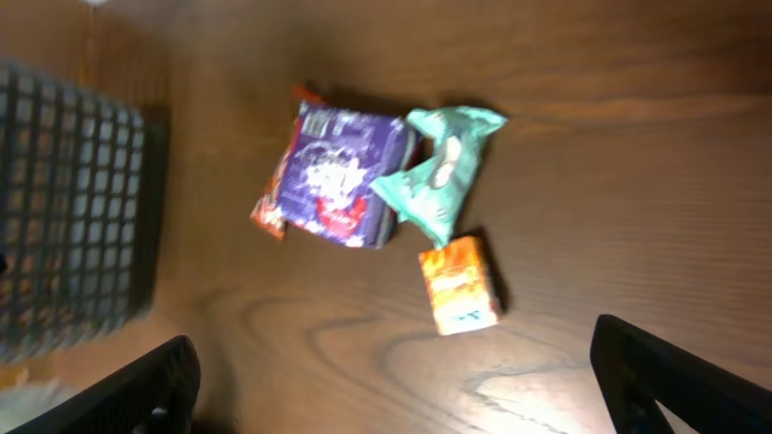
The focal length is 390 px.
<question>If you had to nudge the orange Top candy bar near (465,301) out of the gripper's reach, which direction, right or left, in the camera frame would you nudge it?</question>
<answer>right</answer>
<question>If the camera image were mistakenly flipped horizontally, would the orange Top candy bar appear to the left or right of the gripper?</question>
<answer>left</answer>
